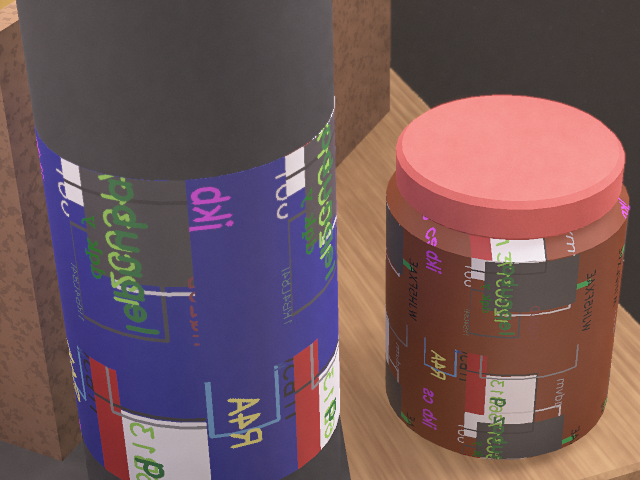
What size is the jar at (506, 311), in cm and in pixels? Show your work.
Actual size ~ 13.1 cm
Endpoints: (505, 459), (508, 96)
Size in pixels = sqrt((508 - 505)**2 + (459 - 96)**2) = 363 px
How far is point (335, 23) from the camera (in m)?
0.645
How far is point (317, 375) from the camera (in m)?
0.435
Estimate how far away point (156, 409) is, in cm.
41.8
